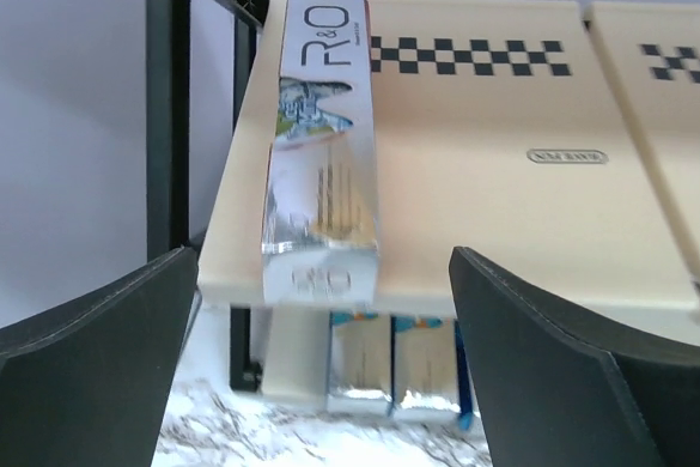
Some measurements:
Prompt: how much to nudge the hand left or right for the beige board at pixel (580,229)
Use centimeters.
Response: right: 12.6 centimeters

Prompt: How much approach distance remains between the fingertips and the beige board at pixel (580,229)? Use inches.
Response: roughly 2.2 inches

